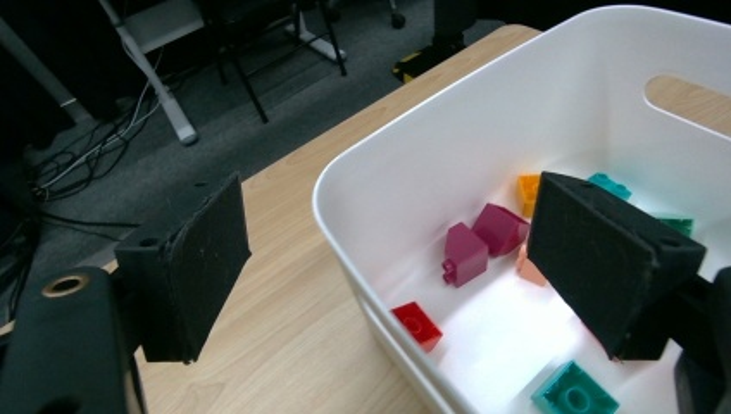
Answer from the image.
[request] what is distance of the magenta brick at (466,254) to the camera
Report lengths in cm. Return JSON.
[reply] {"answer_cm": 27.3}
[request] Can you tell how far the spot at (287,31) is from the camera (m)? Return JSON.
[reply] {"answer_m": 2.091}
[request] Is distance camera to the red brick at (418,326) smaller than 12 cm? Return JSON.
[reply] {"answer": false}
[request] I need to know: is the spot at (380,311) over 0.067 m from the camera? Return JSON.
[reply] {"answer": true}
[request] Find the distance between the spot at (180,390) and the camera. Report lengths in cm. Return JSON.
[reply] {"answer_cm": 28.0}
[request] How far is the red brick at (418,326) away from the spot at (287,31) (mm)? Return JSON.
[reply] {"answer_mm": 2171}
